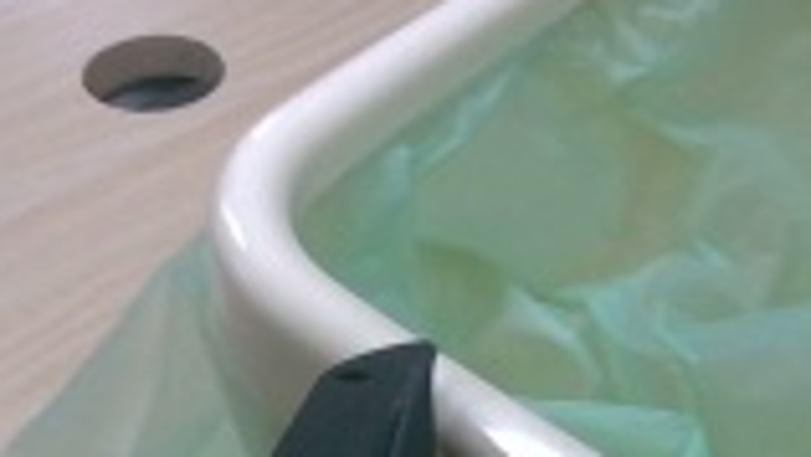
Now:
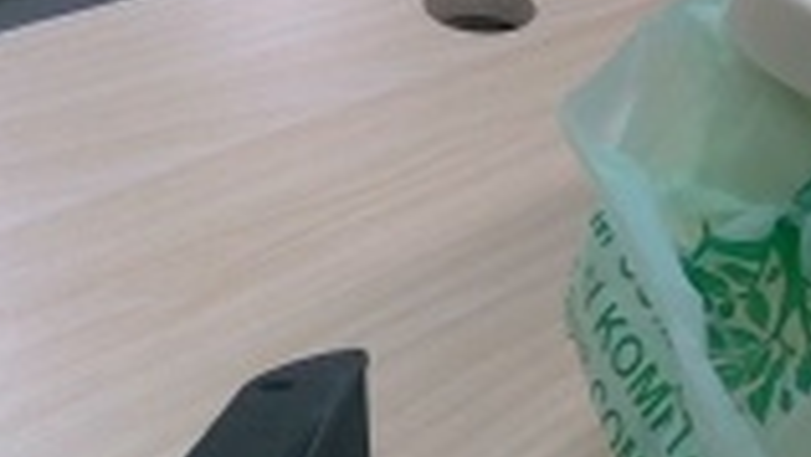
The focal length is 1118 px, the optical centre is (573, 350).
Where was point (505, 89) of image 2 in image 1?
[179, 187]
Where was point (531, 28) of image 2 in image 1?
[214, 98]
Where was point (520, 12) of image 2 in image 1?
[209, 72]
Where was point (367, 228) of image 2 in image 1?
out of view
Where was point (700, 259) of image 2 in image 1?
out of view
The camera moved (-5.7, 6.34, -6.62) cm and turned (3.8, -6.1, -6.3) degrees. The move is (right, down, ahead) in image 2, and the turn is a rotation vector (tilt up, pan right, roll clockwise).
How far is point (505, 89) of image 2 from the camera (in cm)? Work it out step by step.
Match in image 1: (179, 187)
Lens distortion: small
Corrected for the turn = (179, 187) rotated by (-3.8, 6.1, 6.3) degrees = (326, 232)
Parallax in x = 326 - 505 = -179 px
Pixels from centre = 326 - 573 = -247 px
Depth = (focal length * move right - pixels from centre * move ahead) / parallax = (1118 * (-5.7) - (-247) * (-6.62)) / (-179) = (-6372.6 - 1635.14) / (-179) = -8007.74 / (-179) = 44.7 cm
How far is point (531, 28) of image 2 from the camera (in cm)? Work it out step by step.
Match in image 1: (214, 98)
Lens distortion: small
Corrected for the turn = (214, 98) rotated by (-3.8, 6.1, 6.3) degrees = (369, 151)
Parallax in x = 369 - 531 = -162 px
Pixels from centre = 369 - 573 = -204 px
Depth = (focal length * move right - pixels from centre * move ahead) / parallax = (1118 * (-5.7) - (-204) * (-6.62)) / (-162) = (-6372.6 - 1350.48) / (-162) = -7723.08 / (-162) = 47.7 cm
